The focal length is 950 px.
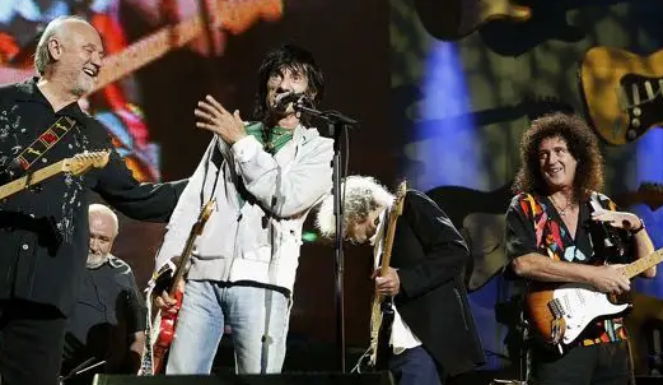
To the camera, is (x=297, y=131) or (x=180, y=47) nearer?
(x=297, y=131)

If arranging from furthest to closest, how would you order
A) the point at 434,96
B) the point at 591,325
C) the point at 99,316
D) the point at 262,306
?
1. the point at 434,96
2. the point at 99,316
3. the point at 591,325
4. the point at 262,306

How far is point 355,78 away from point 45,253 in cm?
368

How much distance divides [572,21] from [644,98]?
80 cm

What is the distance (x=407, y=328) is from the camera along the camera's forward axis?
14.3 feet

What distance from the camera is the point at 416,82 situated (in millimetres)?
6805

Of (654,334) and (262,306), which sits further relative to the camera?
(654,334)

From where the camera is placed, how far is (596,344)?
412 centimetres

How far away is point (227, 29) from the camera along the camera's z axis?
250 inches

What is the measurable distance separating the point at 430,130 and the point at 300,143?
3.24 metres

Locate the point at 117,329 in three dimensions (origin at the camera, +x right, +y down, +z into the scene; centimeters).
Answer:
(-133, 85, 587)

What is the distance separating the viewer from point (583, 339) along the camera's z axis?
411 cm

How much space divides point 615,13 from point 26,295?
538 centimetres

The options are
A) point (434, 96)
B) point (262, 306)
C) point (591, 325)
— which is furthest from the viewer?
point (434, 96)

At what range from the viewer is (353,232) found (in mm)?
4693

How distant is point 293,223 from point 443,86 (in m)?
3.54

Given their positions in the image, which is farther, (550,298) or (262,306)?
(550,298)

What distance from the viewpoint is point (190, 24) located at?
20.6 feet

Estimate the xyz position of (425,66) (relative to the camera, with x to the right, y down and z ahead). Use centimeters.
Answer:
(68, -91, 684)

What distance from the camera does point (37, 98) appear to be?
3357 mm

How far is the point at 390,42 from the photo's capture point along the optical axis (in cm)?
676

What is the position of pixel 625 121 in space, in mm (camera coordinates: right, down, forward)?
(2200, -529, 7115)

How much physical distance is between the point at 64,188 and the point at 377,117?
140 inches
